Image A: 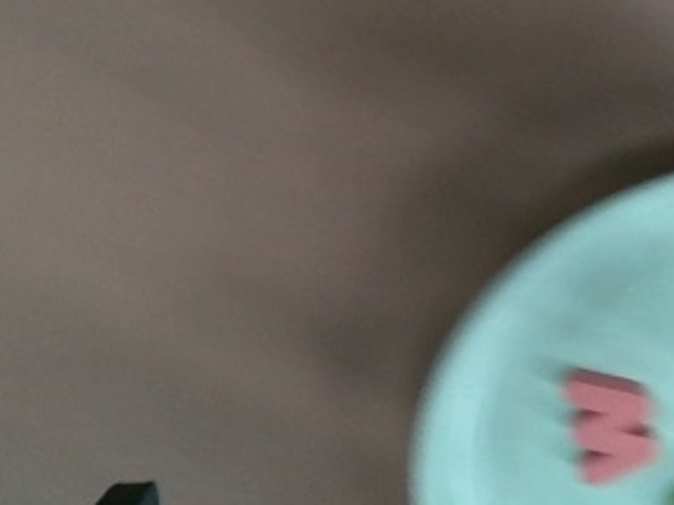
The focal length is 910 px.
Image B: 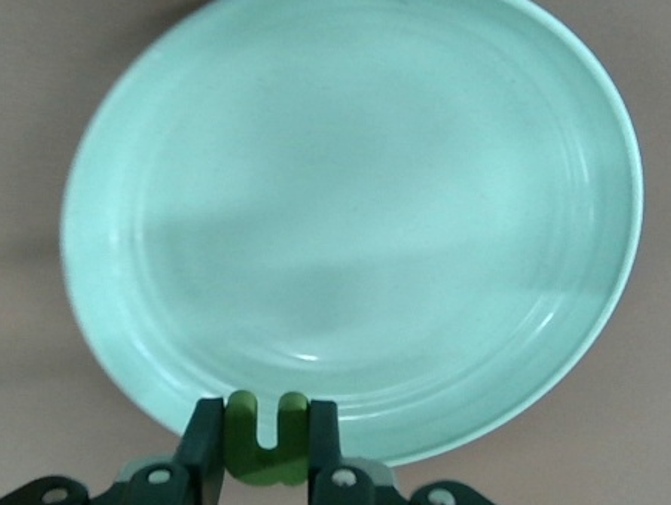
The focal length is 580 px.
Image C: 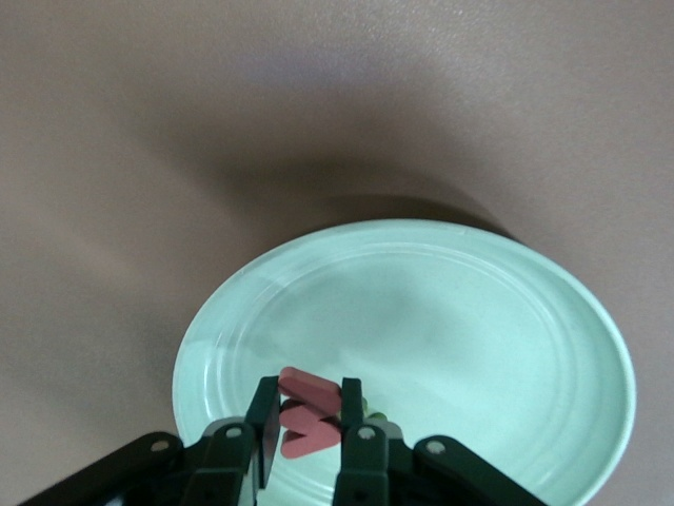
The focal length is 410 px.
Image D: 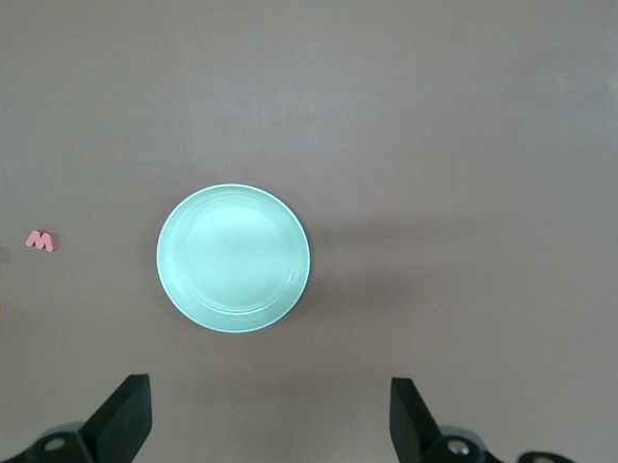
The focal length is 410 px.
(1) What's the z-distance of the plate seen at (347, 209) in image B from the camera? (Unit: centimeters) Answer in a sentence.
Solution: The plate seen at (347, 209) in image B has a depth from the camera of 21.5 centimetres.
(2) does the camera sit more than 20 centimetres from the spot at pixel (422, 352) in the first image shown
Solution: yes
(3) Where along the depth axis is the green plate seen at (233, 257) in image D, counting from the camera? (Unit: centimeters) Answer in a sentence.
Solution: The green plate seen at (233, 257) in image D has a depth from the camera of 55.0 centimetres.
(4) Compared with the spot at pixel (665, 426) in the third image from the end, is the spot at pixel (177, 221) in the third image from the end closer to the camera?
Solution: yes
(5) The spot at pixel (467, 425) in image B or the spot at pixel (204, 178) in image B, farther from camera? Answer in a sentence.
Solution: Between the spot at pixel (467, 425) in image B and the spot at pixel (204, 178) in image B, the more distant from the lens is the spot at pixel (467, 425) in image B.
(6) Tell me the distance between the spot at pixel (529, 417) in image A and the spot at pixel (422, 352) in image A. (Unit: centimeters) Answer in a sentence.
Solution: Going straight from the spot at pixel (529, 417) in image A to the spot at pixel (422, 352) in image A covers 3.7 centimetres.
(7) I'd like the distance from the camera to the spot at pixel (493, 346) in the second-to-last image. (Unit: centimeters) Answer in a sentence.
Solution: The spot at pixel (493, 346) in the second-to-last image is at a depth of 18.5 centimetres.
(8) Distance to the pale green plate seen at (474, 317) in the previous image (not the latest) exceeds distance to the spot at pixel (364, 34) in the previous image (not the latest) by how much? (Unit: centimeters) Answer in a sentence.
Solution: How much farther the pale green plate seen at (474, 317) in the previous image (not the latest) is than the spot at pixel (364, 34) in the previous image (not the latest) from the camera: 3.8 centimetres.
